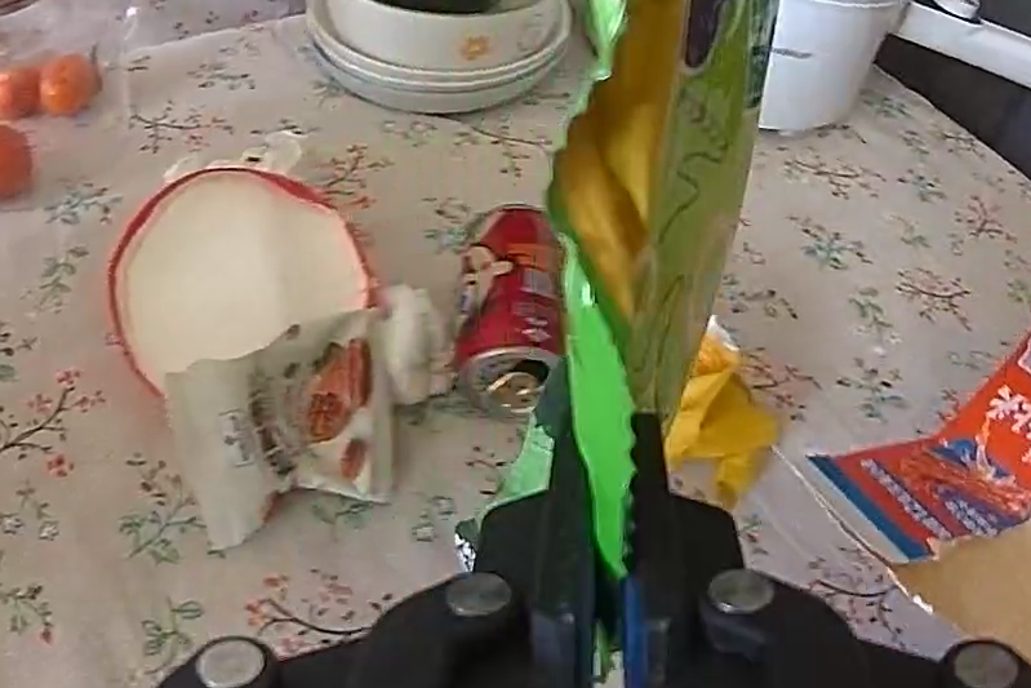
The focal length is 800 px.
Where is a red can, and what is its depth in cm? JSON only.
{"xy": [507, 349], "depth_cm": 30.2}
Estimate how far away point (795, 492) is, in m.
0.332
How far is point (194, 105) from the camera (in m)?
0.443
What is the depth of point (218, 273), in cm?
31.7
